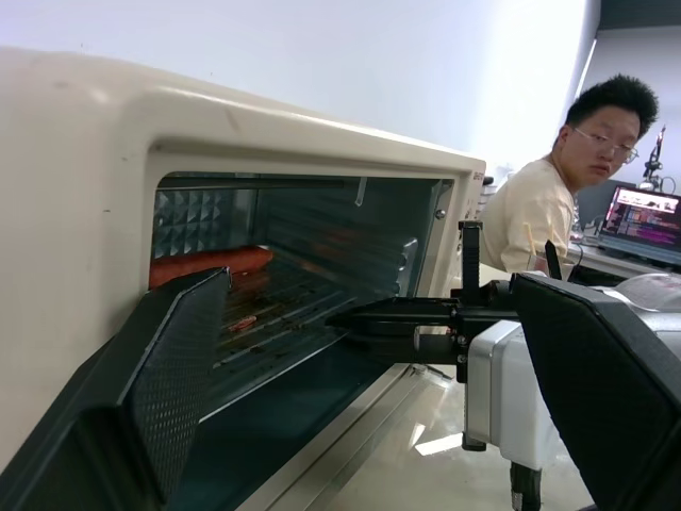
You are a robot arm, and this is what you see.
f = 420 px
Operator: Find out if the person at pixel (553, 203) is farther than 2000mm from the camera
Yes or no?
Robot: No.
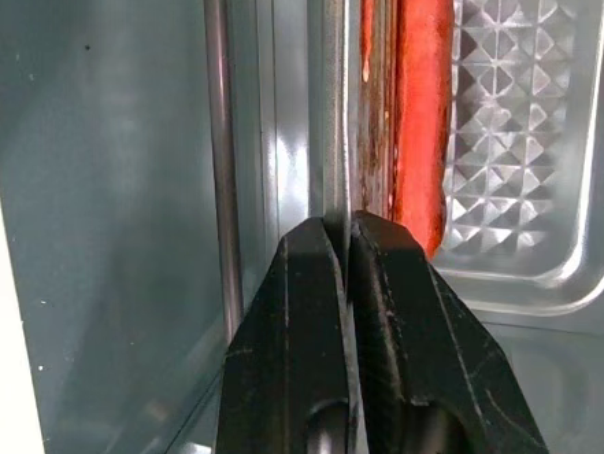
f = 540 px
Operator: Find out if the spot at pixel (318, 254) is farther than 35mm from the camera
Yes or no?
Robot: Yes.
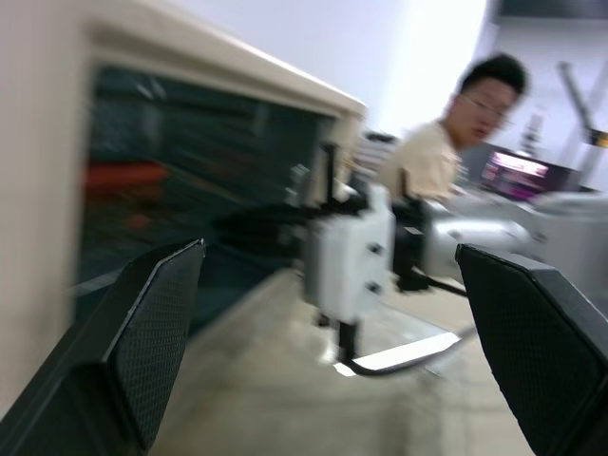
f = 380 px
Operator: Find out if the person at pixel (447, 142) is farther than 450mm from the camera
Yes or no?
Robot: Yes.
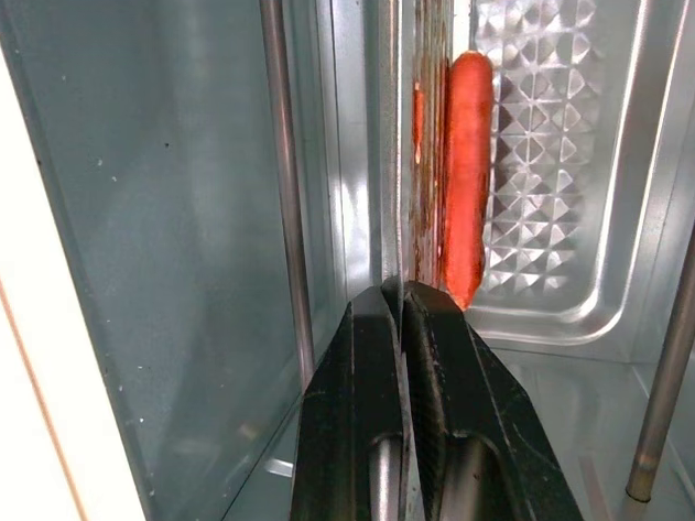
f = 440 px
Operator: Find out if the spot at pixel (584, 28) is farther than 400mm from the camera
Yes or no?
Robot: No.
